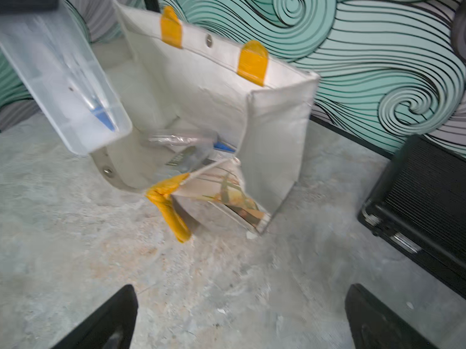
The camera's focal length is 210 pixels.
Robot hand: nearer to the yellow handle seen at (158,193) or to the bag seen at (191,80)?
The yellow handle.

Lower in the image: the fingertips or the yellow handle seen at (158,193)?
The fingertips.

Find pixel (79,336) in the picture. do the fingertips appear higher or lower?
Higher.

